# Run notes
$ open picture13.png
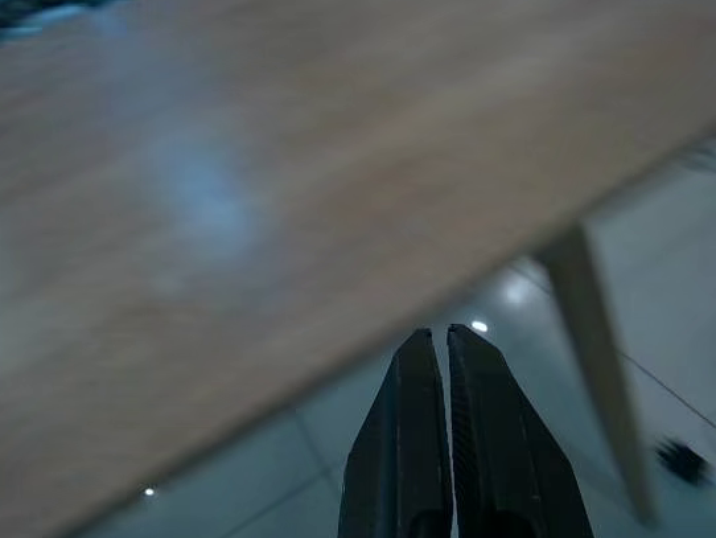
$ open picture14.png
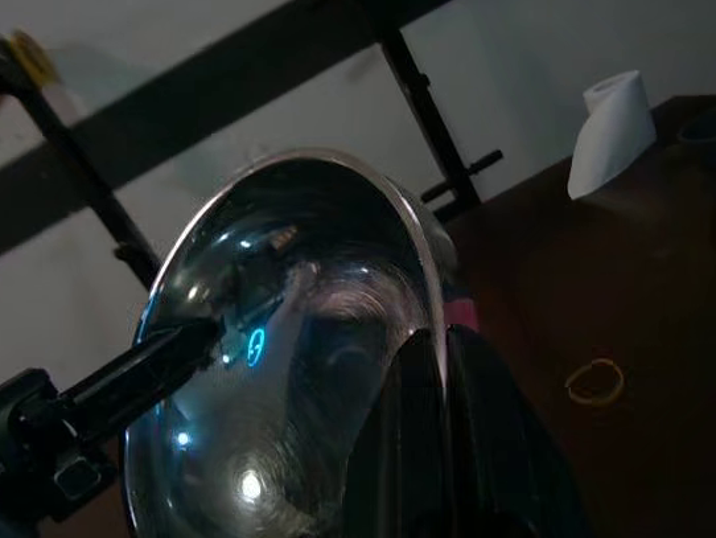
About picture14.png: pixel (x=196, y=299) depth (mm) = 217
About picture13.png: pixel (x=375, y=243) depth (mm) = 239
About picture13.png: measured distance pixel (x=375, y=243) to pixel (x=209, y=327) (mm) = 79
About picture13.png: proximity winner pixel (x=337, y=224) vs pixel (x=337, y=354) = pixel (x=337, y=354)
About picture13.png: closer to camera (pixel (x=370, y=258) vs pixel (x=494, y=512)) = pixel (x=494, y=512)
